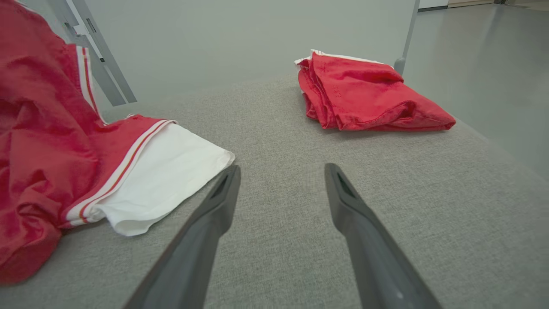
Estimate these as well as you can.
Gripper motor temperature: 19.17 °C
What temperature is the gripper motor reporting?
19.17 °C
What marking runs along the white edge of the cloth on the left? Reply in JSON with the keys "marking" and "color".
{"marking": "stripe", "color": "red"}
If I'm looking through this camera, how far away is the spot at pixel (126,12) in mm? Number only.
548
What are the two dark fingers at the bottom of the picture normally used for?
Gripping and picking things up
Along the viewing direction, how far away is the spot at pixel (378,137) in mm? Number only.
244
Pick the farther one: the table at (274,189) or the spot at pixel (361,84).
spot at pixel (361,84)
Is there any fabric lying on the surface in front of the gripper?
Yes, there is fabric lying on the surface.
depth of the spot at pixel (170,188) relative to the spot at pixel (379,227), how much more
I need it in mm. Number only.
136
